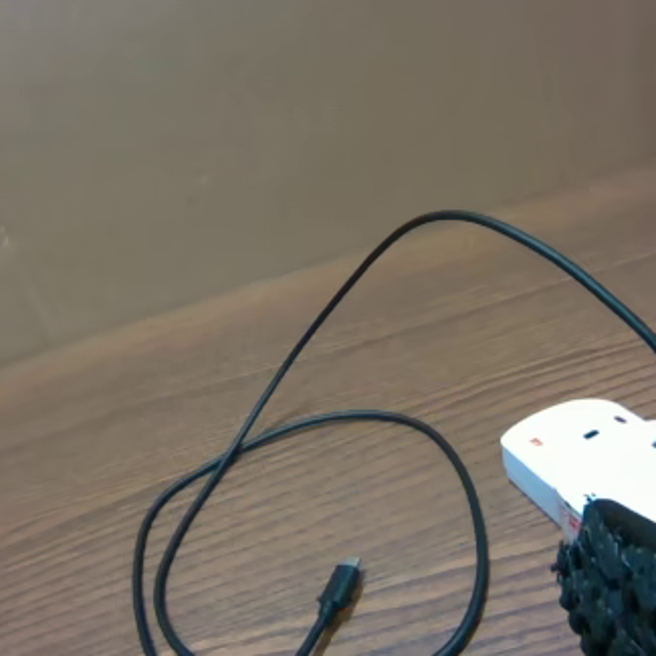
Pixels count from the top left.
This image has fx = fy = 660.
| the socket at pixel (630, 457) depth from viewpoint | 0.26 m. |
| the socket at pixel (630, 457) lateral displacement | 0.15 m right. |
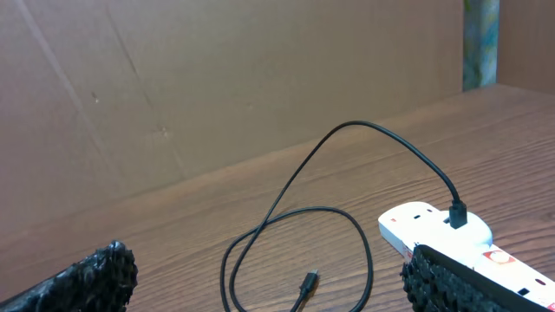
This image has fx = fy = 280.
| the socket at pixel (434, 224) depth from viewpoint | 0.26 m. |
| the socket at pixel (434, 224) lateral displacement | 0.15 m right. |
